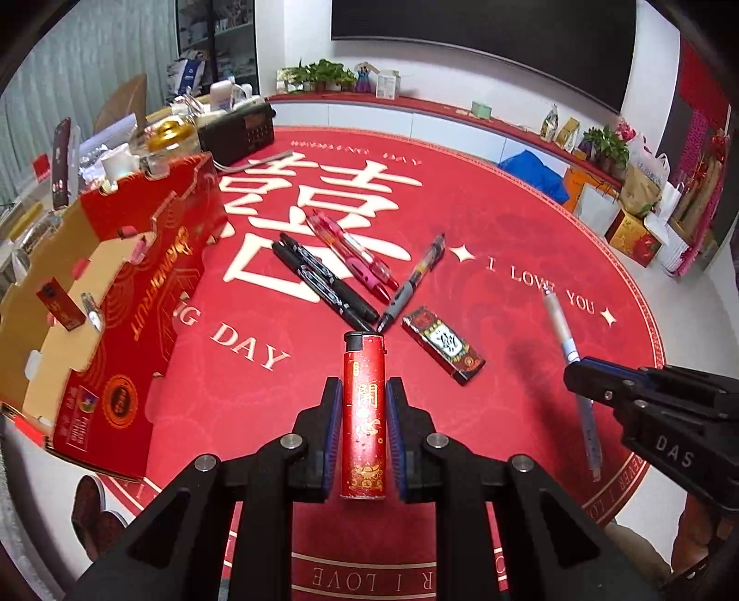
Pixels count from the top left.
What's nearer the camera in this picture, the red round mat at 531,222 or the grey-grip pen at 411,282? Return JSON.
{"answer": "grey-grip pen"}
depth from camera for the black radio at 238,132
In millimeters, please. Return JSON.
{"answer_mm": 377}
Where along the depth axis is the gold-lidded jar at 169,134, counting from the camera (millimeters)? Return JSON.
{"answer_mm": 310}
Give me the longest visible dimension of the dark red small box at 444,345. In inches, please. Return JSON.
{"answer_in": 2.6}
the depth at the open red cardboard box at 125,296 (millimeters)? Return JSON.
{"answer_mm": 132}
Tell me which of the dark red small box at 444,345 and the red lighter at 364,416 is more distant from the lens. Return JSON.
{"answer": "dark red small box"}
